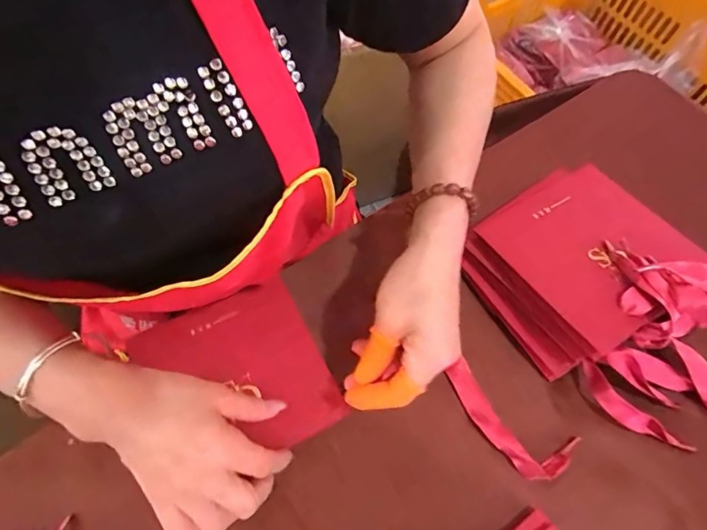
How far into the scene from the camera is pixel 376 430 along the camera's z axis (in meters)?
0.329

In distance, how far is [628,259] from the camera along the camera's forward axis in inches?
13.05

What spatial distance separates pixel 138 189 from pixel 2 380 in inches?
7.26

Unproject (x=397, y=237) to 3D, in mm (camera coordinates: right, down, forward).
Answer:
(41, -25, 391)

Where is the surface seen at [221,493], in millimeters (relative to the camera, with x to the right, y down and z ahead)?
(-84, 146, 268)

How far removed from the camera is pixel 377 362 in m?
0.285

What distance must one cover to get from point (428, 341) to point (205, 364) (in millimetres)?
190

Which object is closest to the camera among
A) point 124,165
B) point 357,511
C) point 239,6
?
point 239,6

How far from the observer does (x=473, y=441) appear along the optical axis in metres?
0.336

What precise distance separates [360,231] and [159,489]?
10.02 inches

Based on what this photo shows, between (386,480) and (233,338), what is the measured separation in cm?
16.4

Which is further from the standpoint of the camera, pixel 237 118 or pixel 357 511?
pixel 357 511

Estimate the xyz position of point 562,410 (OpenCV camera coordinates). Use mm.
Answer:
(170, 118, 344)

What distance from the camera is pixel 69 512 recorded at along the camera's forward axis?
30.7 cm

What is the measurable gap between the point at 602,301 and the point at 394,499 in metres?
0.219

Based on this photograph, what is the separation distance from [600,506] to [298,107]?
35.9cm

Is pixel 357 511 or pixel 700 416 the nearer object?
pixel 357 511

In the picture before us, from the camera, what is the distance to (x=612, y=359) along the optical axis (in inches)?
13.12

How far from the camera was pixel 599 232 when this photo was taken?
0.350 m

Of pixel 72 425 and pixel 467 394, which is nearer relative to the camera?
pixel 72 425

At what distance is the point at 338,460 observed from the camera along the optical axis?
0.321 meters

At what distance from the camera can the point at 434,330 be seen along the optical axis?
26.5 cm

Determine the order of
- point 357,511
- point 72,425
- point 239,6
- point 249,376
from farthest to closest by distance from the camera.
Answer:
point 249,376 → point 357,511 → point 72,425 → point 239,6
